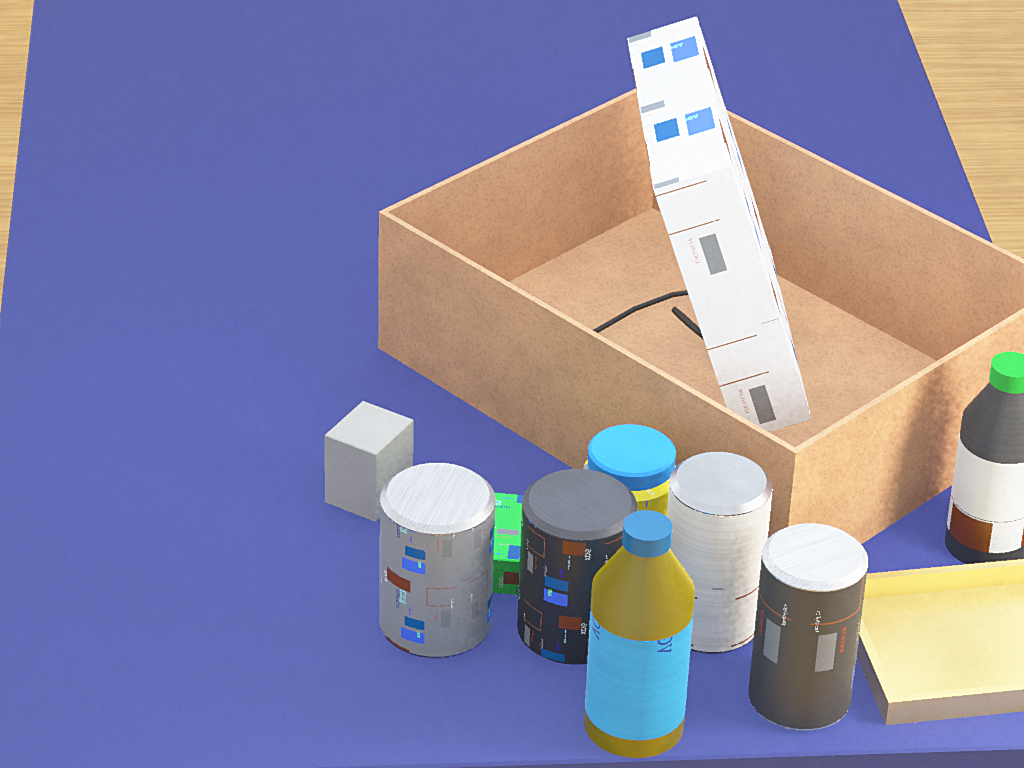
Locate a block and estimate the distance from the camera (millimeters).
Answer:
[366, 457], 2042 millimeters

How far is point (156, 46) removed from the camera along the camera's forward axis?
2.61 metres

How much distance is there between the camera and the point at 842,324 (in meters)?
2.28

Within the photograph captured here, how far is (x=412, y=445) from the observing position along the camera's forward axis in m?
2.08

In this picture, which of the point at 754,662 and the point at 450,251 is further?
the point at 450,251

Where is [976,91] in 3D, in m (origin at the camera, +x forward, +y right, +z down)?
(3.840, 0.596, -0.375)

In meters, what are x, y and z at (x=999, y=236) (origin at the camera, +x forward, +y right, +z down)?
(3.554, 0.579, -0.175)

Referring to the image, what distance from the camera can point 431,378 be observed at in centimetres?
221.0

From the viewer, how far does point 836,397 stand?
220.4 centimetres

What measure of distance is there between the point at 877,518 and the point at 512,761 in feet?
1.14

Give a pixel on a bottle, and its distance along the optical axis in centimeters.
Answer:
(990, 470), 200.1 centimeters

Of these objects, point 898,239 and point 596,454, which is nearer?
point 596,454

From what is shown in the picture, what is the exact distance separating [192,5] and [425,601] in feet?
3.03

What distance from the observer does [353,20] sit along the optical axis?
2664 mm

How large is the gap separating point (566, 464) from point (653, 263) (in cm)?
27.2

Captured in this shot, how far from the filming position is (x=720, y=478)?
191.9cm

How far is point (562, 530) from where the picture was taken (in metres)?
1.89

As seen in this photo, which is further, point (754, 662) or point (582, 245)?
point (582, 245)

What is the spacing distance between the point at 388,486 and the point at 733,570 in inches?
8.97
